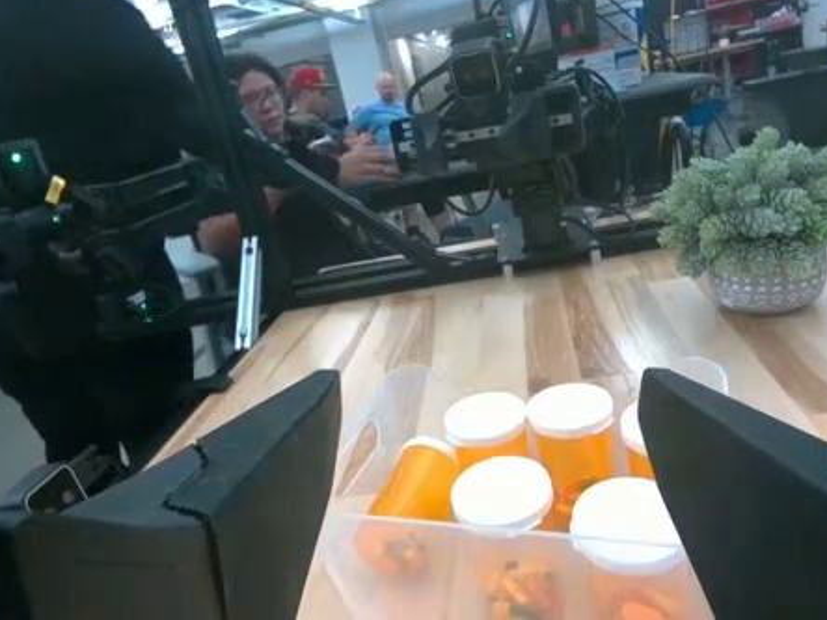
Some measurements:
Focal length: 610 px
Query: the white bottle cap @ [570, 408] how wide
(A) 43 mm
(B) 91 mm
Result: A
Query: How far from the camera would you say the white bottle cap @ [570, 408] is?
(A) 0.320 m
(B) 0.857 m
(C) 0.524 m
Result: A
